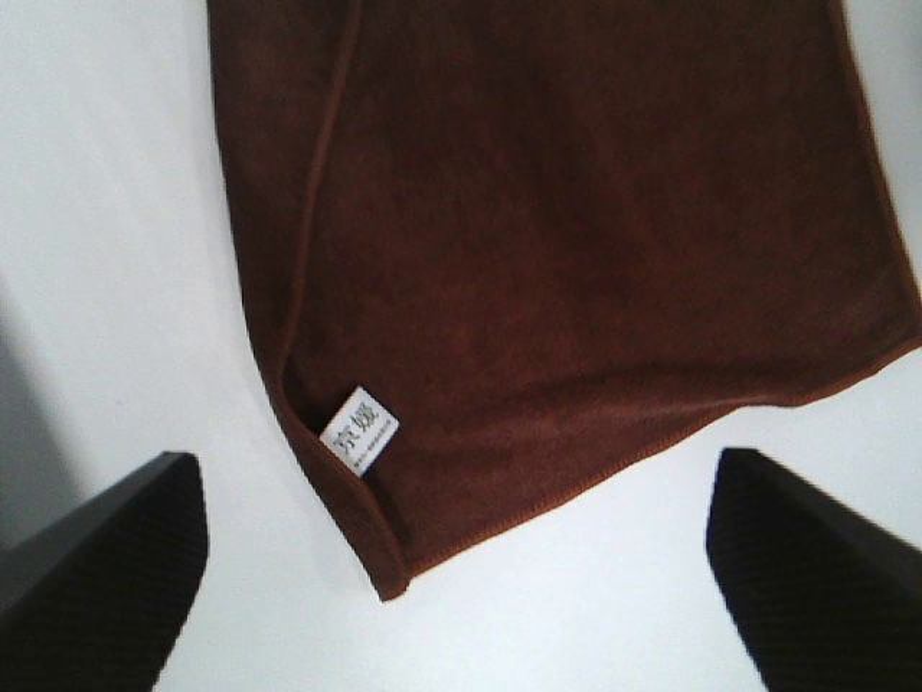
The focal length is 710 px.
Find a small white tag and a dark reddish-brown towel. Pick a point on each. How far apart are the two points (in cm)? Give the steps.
Small white tag: pixel (360, 431), depth ≈ 32.4 cm
Dark reddish-brown towel: pixel (578, 229), depth ≈ 33.7 cm
Offset across the image ≈ 13.8 cm
Depth offset = 33.7 − 32.4 = 1.3 cm
Straight-line distance = √(offset across the image² + depth offset²) = √(13.8² + 1.3²) = 13.9 cm
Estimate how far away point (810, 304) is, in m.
0.36
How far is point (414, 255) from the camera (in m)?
0.33
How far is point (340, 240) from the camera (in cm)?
32.0
